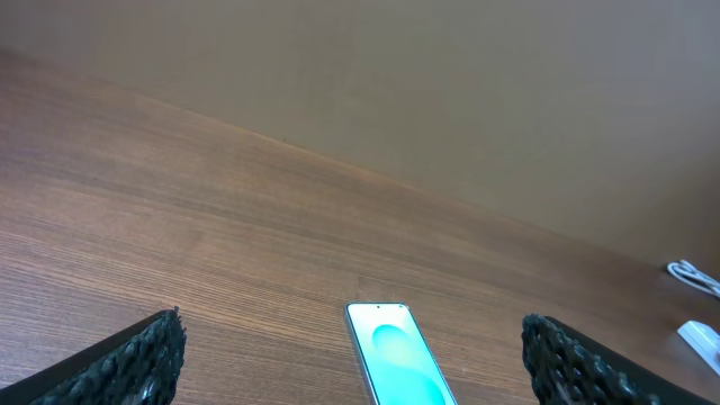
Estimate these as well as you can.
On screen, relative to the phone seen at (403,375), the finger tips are higher.
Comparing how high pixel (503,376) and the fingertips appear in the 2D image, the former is lower.
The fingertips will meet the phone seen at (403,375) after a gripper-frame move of 0.035 m to the right, 0.182 m down and 0.133 m forward.
